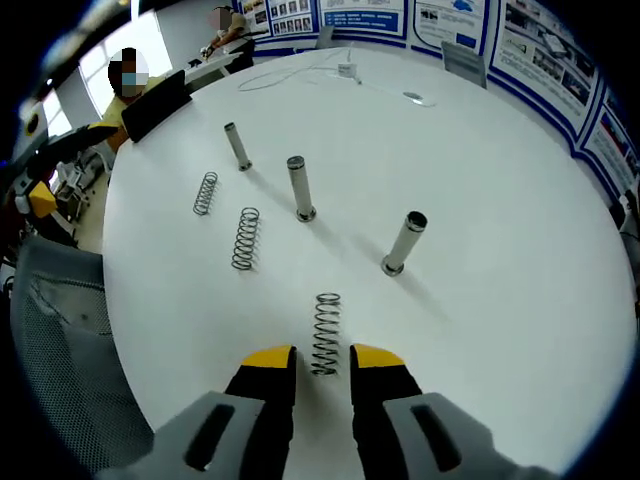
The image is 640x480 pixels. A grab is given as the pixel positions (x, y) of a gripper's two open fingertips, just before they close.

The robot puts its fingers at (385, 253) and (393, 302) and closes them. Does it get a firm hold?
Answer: No

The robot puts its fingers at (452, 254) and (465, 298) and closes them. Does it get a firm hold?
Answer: No

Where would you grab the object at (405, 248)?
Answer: [[398, 226], [405, 272]]

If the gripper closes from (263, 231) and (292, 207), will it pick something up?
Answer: No

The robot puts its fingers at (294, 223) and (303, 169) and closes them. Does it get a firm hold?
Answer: Yes

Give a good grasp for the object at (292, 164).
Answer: [[290, 204], [313, 182]]

